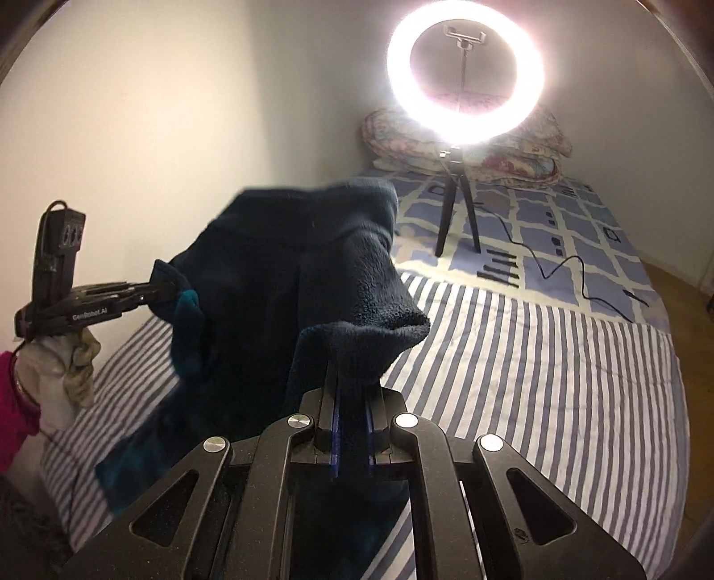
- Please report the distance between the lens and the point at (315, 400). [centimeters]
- 8.8 cm.
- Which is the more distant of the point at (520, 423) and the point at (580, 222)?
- The point at (580, 222).
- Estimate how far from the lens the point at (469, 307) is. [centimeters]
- 36.9 cm.
